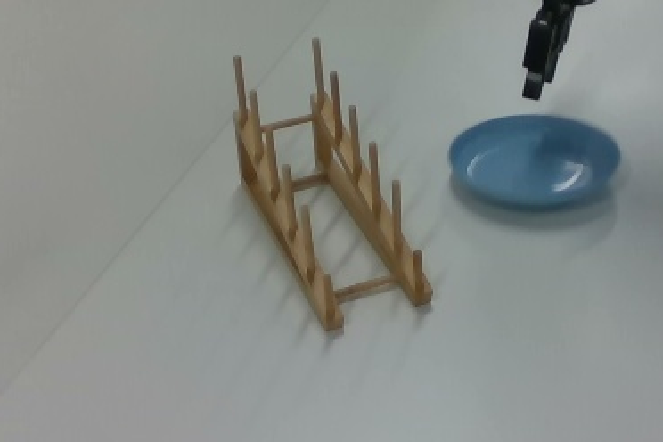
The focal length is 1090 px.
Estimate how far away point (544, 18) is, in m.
1.247
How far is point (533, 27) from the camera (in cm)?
123.7
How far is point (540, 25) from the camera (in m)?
1.234
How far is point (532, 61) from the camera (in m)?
1.264
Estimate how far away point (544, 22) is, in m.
1.238
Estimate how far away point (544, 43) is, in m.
1.242
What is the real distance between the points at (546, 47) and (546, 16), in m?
0.037
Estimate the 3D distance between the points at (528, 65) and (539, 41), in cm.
3.1
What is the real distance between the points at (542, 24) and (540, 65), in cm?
5.0
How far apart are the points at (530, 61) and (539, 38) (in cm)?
3.3
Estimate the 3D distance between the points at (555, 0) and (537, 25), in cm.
3.9
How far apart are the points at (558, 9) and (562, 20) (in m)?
0.023
